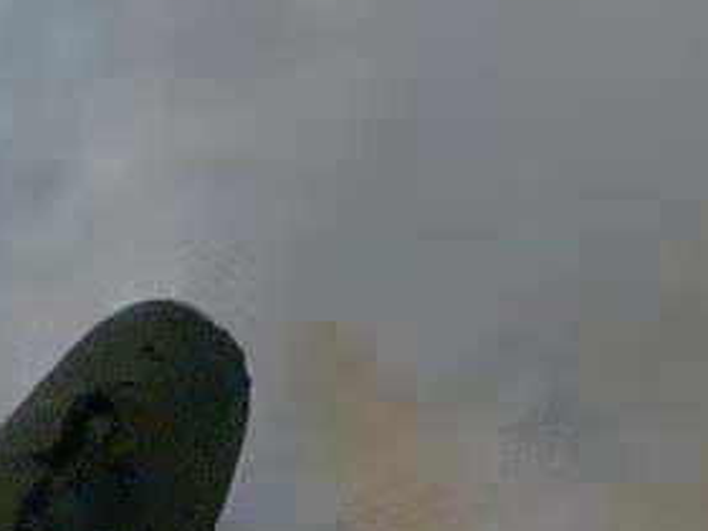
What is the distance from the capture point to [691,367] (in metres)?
0.12

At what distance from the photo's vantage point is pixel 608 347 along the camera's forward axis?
12.3cm

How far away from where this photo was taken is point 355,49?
0.514 feet

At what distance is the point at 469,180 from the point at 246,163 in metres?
0.04

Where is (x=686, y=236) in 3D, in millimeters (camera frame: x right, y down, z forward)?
(42, -4, 125)

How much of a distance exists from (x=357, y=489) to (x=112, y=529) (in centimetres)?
6.5

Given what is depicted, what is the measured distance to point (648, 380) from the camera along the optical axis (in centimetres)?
11.9

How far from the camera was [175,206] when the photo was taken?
159mm

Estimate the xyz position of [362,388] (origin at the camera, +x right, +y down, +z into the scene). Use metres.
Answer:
(0.002, 0.016, 0.137)

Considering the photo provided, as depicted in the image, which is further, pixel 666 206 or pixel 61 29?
pixel 61 29

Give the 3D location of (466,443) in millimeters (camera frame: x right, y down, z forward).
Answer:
(14, 22, 128)

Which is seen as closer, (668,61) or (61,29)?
(668,61)

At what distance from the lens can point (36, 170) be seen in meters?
0.17

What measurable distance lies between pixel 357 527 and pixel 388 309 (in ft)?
0.09

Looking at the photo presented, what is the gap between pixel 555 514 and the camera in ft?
0.40

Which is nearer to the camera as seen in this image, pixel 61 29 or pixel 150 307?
pixel 150 307

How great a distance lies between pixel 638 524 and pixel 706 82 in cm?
6.1

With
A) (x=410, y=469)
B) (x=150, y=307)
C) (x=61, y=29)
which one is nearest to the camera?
(x=150, y=307)

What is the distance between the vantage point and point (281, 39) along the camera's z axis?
16.3 centimetres

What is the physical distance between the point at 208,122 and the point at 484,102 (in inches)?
1.71

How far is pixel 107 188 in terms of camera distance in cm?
16.6

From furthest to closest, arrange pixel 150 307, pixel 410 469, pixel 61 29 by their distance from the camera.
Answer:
pixel 61 29 > pixel 410 469 > pixel 150 307
